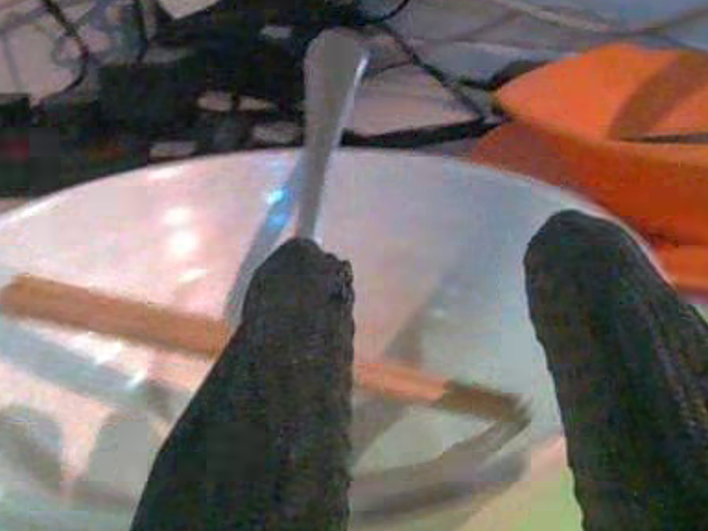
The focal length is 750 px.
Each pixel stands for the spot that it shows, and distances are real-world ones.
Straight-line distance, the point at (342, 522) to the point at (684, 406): 32 millimetres.
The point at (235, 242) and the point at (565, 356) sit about 157 millimetres from each other.
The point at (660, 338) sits 72 millimetres from the camera.
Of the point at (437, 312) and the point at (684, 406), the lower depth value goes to the point at (684, 406).
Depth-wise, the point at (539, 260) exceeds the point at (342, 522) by 27 millimetres.
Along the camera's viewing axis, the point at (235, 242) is 226 millimetres out.
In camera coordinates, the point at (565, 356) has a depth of 81 millimetres.
